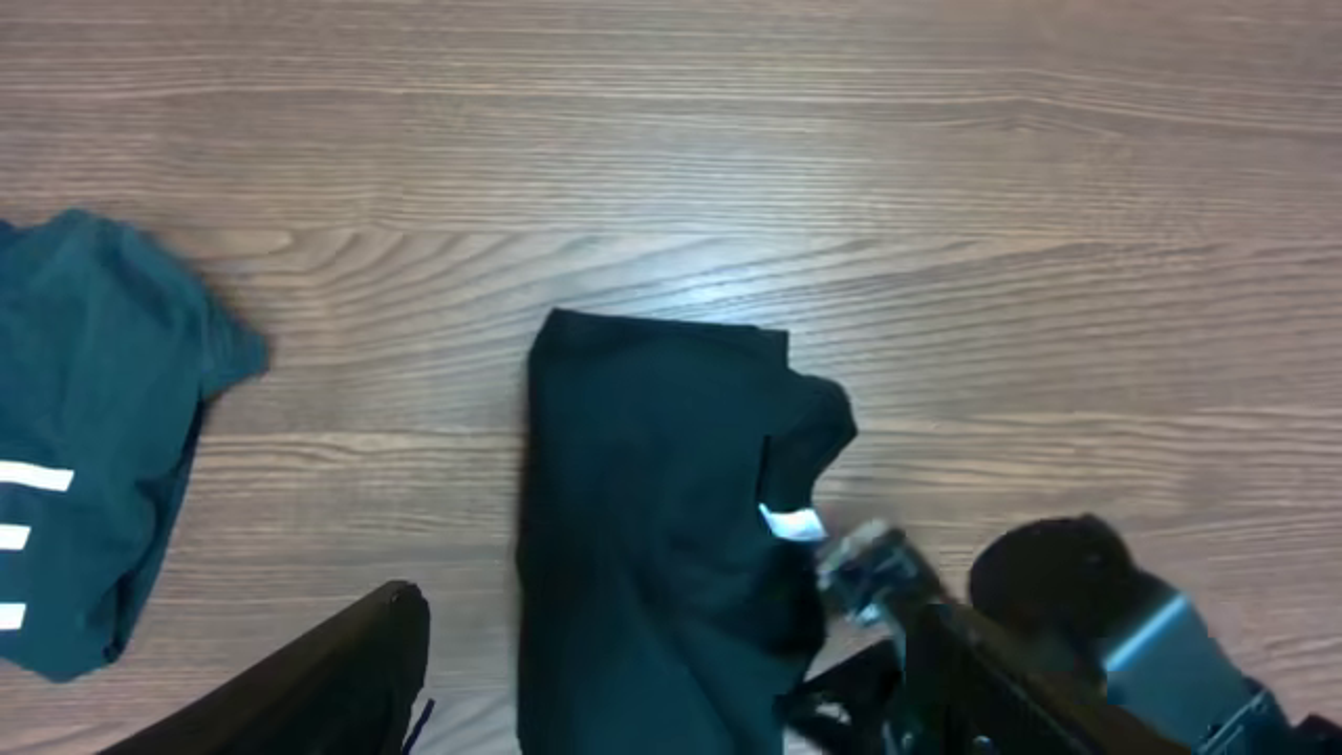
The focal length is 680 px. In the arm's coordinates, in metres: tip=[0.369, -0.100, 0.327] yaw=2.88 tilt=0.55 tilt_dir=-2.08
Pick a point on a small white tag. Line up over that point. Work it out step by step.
Small white tag: pixel (791, 523)
Spot straight below the gripper: (592, 474)
Offset right in the picture ~ 0.121 m
Offset up in the picture ~ -0.029 m
Picture right, in the arm's axes = (cos(yaw), sin(yaw)) = (cos(2.88), sin(2.88)) = (-0.966, 0.259)
Picture up, in the arm's axes = (-sin(yaw), cos(yaw)) = (-0.259, -0.966)
Move = offset right * picture right + offset up * picture up = 0.121 * (-0.966, 0.259) + (-0.029) * (-0.259, -0.966) = (-0.109, 0.059) m
Target = tip + move = (0.369, -0.100) + (-0.109, 0.059) = (0.260, -0.041) m
Length of the move = sqrt((-0.109)**2 + 0.059**2) = 0.124 m
Lined up before the move (within 0.02 m)? 0.124 >= 0.02, so no
